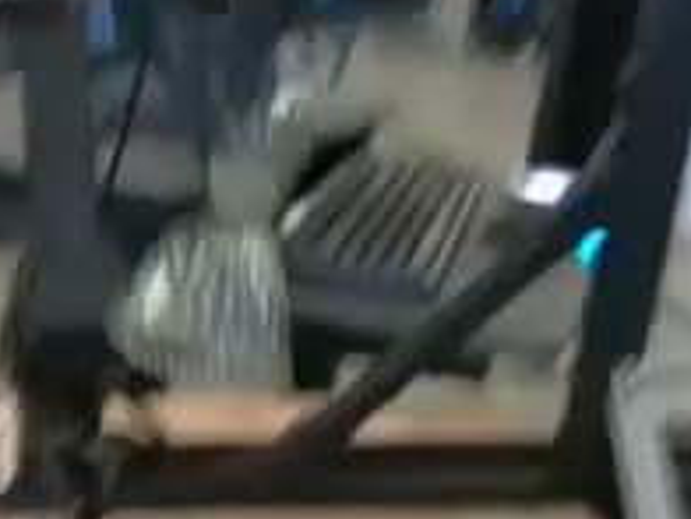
Which sits closer to the camera, the spot at (407, 217) or the spot at (555, 238), in this frame?
spot at (555, 238)

The spot at (181, 478) is how far from the camera (inches)? Digits only.
26.8

How far does the camera sit from the spot at (625, 481) (inches)? Digits only.
29.5

What's the as-the-crow-flies distance from the spot at (407, 217) to the spot at (149, 457) (inches)? Digits only.
15.1

Which object lies further away from the lens, the spot at (149, 457) or the spot at (424, 393)?
spot at (424, 393)

What's the z-distance of the spot at (82, 383) from the camera (inches)? Digits only.
20.2

Kindly provide the distance between the spot at (181, 478) and the spot at (424, 393). Report lengths in inches. Digits only.
8.7

